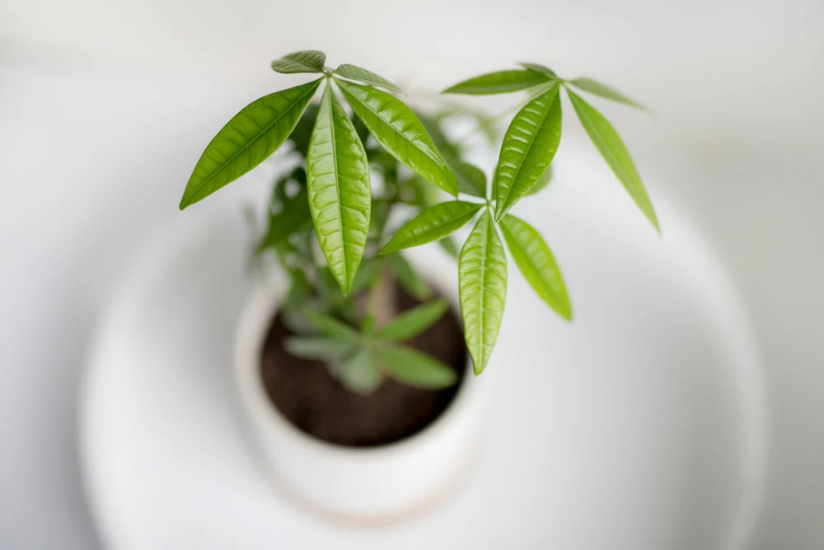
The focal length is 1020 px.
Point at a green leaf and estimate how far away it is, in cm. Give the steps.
Pixel: (338, 190)
Endpoints: (330, 86), (346, 293)
Apparent size = sqrt((346 - 330)**2 + (293 - 86)**2) = 208 px
Physical size ~ 8.2 cm
Distance from the camera = focal length * physical size / apparent size = 1020 * 8.2 / 208 = 40.2 cm
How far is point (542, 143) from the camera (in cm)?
41.5
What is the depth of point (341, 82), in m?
0.41
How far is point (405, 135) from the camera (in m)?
0.41
